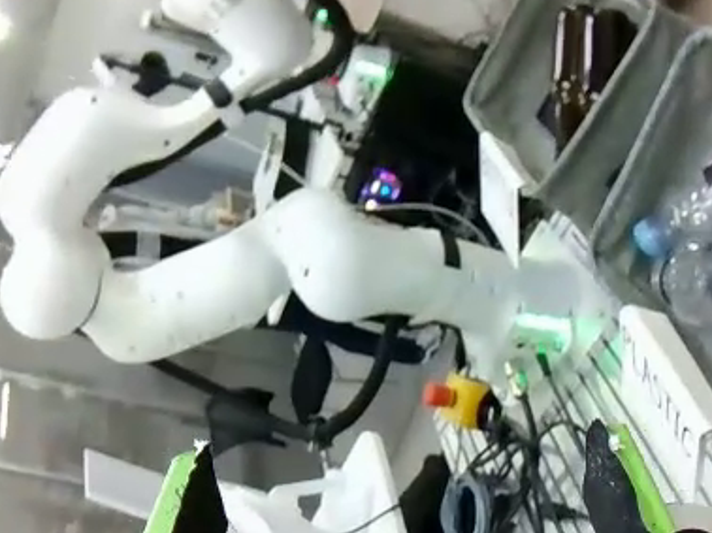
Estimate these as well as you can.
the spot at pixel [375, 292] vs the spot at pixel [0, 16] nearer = The spot at pixel [375, 292]
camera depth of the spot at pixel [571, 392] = 0.82 meters
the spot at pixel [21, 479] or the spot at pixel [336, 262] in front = The spot at pixel [336, 262]
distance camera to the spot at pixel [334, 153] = 1.88 meters
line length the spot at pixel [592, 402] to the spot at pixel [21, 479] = 2.64 meters
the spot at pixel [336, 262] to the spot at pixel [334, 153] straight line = 1.15 meters
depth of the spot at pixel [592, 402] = 0.78 meters
